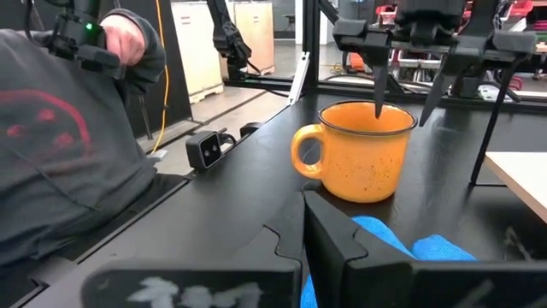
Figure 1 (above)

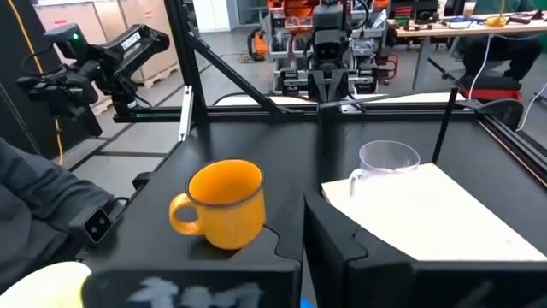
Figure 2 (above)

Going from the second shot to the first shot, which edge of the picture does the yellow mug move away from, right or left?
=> Left.
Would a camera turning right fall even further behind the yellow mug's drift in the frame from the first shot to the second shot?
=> Yes.
